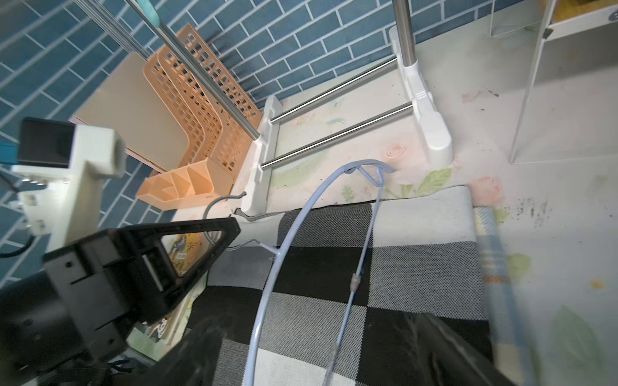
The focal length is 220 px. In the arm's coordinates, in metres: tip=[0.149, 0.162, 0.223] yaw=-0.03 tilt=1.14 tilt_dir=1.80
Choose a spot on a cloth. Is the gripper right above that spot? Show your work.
Cloth: pixel (421, 267)
Going straight down, the gripper lands at: (400, 349)
Gap right in the image ≈ 0.040 m
Gap up in the image ≈ 0.076 m
Image right, in the arm's axes = (cos(yaw), sin(yaw)) = (cos(-0.03), sin(-0.03)) = (1.000, -0.030)
Image up, in the arm's axes = (-sin(yaw), cos(yaw)) = (0.030, 1.000)
Move = gap right * image right + gap up * image up = 0.040 * (1.000, -0.030) + 0.076 * (0.030, 1.000) = (0.042, 0.075) m
New position = tip + move = (0.149, 0.162) + (0.042, 0.075) = (0.191, 0.237) m
Length of the move = sqrt(0.042^2 + 0.075^2) = 0.086 m
Lined up (within 0.02 m)? 0.086 >= 0.02, so no
